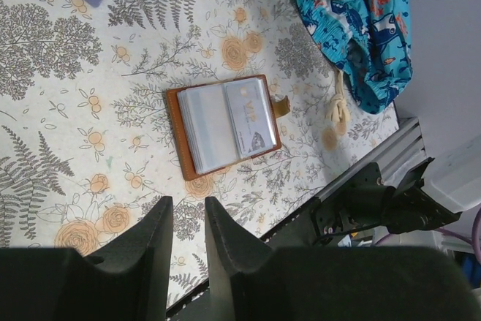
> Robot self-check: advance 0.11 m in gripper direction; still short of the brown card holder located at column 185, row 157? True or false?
True.
